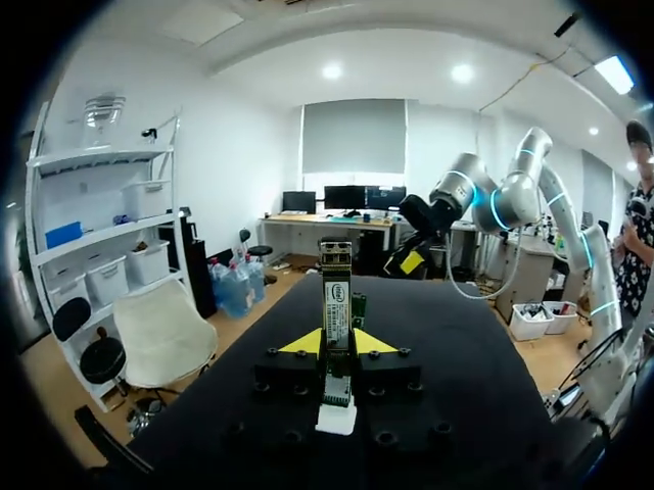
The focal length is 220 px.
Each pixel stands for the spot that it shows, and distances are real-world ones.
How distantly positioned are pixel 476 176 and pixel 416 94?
2851 millimetres

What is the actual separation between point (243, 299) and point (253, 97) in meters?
2.648

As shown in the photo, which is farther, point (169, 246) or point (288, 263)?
point (288, 263)

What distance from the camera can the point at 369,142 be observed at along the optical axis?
2.884 metres

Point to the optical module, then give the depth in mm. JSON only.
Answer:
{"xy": [336, 307], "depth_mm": 110}

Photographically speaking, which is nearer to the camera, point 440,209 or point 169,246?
point 440,209

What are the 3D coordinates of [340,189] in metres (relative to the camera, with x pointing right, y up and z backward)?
(0.054, 0.862, -2.992)

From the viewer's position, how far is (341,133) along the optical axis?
9.770 ft

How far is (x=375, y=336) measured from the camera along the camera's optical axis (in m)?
0.481

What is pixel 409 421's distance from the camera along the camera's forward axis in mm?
50

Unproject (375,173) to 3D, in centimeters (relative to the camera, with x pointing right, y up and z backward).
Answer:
(56.6, 112.7, -298.9)

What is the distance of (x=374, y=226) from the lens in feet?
7.938

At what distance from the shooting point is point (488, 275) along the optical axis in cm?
214.0

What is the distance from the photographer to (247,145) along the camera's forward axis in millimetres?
2460

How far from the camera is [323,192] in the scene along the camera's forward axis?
334.2 centimetres

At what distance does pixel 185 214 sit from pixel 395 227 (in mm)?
2385

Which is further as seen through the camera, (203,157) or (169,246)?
(203,157)

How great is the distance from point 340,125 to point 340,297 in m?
3.448
